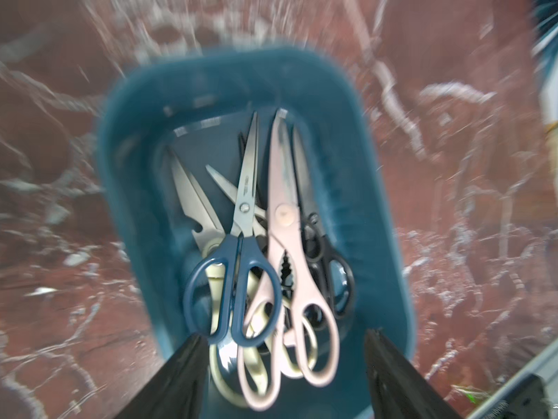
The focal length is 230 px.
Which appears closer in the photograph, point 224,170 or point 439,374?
point 224,170

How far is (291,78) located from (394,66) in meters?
0.161

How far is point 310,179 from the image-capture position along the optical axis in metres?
0.218

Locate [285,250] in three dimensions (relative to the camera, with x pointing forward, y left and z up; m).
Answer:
(0.186, -0.005, -0.030)

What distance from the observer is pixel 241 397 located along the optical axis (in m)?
0.185

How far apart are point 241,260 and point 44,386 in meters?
0.153

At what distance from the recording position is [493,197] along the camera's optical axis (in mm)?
309

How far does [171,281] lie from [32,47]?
17.5 centimetres

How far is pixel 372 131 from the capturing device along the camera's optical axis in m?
0.249

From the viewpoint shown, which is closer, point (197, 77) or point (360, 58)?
point (197, 77)

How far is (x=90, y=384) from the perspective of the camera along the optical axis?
0.563 feet

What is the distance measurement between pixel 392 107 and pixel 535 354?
1.323ft

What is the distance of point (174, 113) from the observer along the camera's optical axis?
0.166 meters

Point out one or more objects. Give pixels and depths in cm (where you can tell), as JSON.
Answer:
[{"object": "scissors", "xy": [243, 206], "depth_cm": 18.7}, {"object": "storage box", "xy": [124, 173]}]

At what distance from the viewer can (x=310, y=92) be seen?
0.183m

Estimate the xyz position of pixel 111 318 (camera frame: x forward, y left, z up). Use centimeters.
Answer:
(17.6, 12.3, -7.5)

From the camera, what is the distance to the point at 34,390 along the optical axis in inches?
6.38
